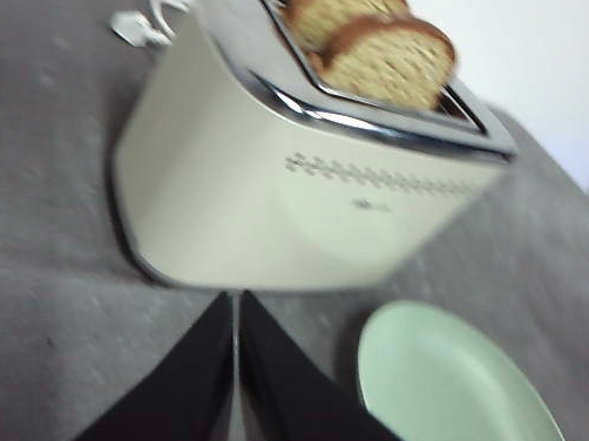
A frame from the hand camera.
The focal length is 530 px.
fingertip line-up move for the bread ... right: 9.4 centimetres; up: 2.1 centimetres
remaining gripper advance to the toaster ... 18.8 centimetres
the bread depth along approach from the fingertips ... 23.3 centimetres
